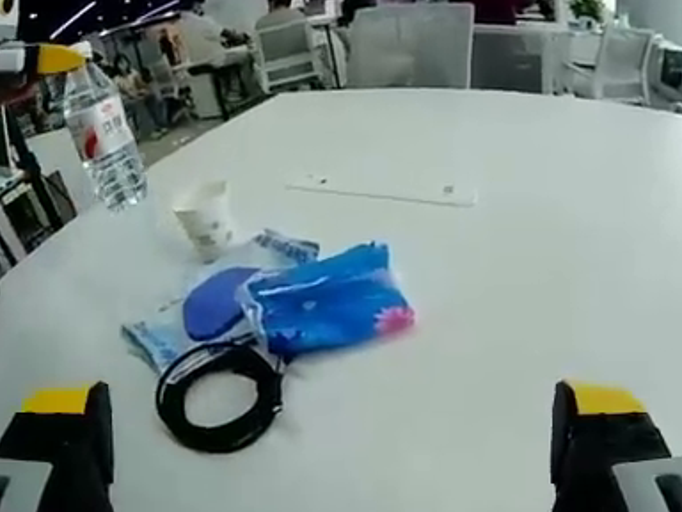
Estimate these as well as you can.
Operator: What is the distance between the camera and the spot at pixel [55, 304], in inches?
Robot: ~17.2 inches
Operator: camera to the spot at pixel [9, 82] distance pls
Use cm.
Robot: ~22.7 centimeters
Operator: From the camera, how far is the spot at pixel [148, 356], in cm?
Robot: ~34.5 centimeters
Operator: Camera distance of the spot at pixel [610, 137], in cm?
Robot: ~60.2 centimeters
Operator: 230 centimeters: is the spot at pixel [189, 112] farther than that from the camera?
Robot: yes
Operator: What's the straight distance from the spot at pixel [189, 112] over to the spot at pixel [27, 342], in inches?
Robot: ~177.7 inches
